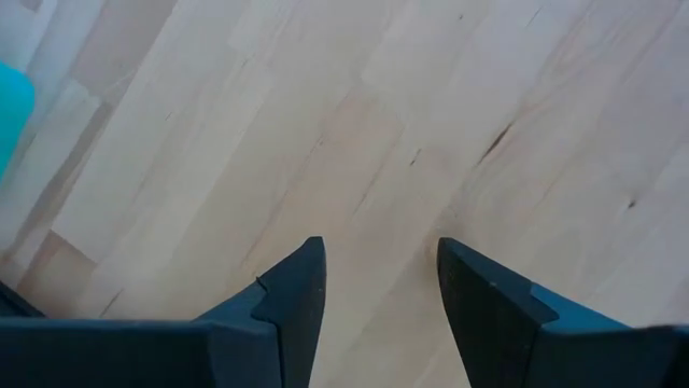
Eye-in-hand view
- point (481,202) distance to camera: 22.6 centimeters
- point (159,264) camera depth: 25.3 centimeters
- larger camera distance point (297,321) or point (184,201): point (184,201)
